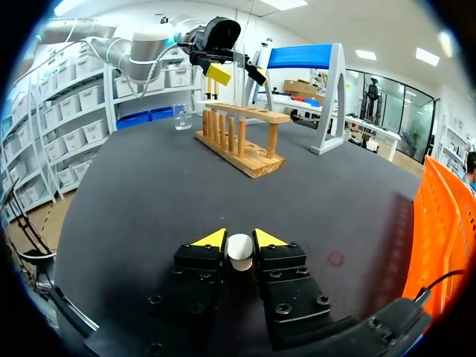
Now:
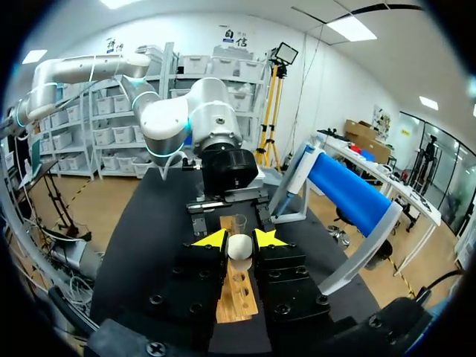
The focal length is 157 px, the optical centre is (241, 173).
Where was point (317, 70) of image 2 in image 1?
[249, 41]
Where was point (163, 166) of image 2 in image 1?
[145, 79]
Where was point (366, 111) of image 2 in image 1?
[302, 71]
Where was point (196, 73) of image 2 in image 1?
hidden
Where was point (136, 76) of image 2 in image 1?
[105, 36]
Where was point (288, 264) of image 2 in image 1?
on the gripper
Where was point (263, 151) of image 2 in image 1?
hidden
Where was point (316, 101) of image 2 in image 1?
hidden
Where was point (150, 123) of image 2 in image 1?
[147, 30]
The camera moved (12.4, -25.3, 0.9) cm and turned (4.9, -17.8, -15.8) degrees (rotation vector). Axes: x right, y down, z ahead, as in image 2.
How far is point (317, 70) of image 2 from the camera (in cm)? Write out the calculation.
Same point in image 1: (249, 41)
Lens distortion: too large to triangulate
Depth ≈ 212.0 cm
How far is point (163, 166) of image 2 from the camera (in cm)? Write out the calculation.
Same point in image 1: (145, 79)
Lens distortion: too large to triangulate
Depth ≈ 37.0 cm
